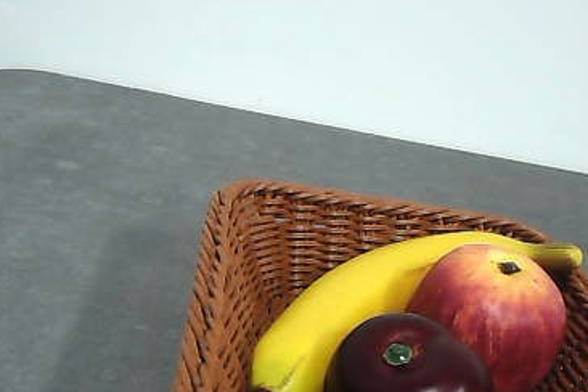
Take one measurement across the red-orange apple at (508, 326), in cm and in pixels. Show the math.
Actual span ≈ 6.8 cm
Opposite edges: (445, 257), (548, 370)
Apparent span = √((548 − 445)² + (370 − 257)²) = 153 px
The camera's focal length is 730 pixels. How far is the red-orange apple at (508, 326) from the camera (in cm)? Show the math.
Distance from the camera = focal length × actual span / apparent span = 730 × 6.8 / 153 = 32.4 cm
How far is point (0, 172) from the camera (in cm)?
50.6
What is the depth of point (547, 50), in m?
0.688
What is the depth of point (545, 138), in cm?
73.2
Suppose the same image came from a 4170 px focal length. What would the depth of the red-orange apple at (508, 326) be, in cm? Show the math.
Distance from the camera = focal length × actual span / apparent span = 4170 × 6.8 / 153 = 185.3 cm
